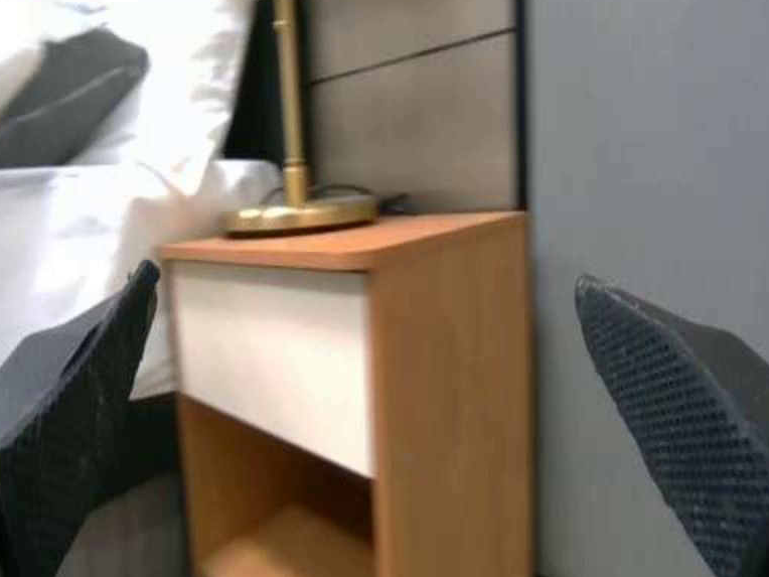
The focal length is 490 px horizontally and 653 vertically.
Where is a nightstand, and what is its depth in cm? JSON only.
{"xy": [372, 382], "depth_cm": 44.8}
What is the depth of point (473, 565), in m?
0.59
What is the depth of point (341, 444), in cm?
48.7
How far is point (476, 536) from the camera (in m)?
0.59
